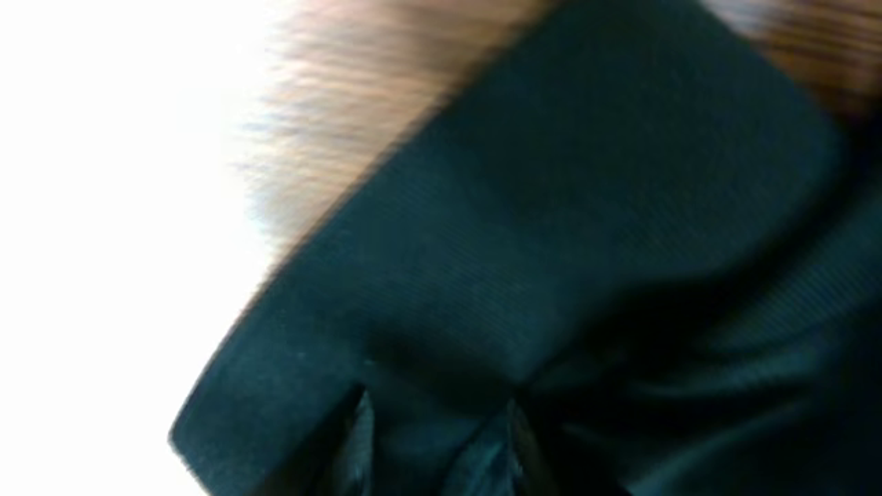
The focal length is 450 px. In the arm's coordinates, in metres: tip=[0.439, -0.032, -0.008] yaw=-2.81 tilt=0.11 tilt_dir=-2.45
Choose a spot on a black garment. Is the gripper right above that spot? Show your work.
Black garment: pixel (596, 267)
Where the gripper would land: (436, 404)
Offset right in the image ≈ 0.030 m
Offset up in the image ≈ 0.033 m
Image right, in the arm's axes = (cos(yaw), sin(yaw)) = (cos(-2.81), sin(-2.81)) = (-0.946, -0.326)
Image up, in the arm's axes = (-sin(yaw), cos(yaw)) = (0.326, -0.946)
Move = offset right * image right + offset up * image up = 0.030 * (-0.946, -0.326) + 0.033 * (0.326, -0.946) = (-0.018, -0.041) m
New position = tip + move = (0.439, -0.032) + (-0.018, -0.041) = (0.421, -0.073) m
Distance to move = sqrt((-0.018)^2 + (-0.041)^2) = 0.045 m
Lined up (within 0.02 m)? 0.045 >= 0.02, so no
